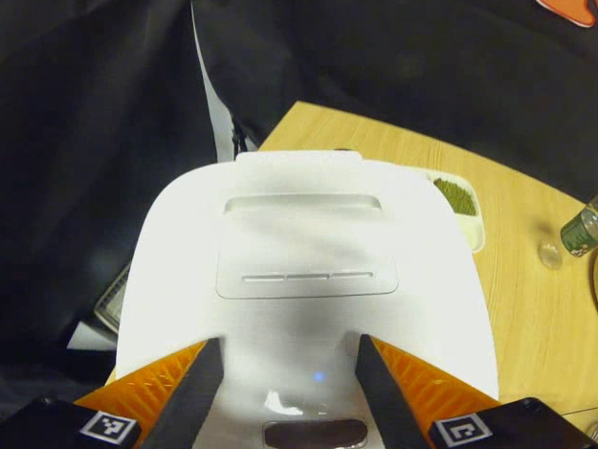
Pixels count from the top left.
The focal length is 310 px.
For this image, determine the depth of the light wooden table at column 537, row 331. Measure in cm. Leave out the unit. 31.0
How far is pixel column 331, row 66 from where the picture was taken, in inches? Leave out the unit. 24.0
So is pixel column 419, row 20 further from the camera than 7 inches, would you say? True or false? True
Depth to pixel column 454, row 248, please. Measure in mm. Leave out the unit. 203
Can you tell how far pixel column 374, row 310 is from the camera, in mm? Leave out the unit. 177
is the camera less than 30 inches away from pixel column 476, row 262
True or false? True
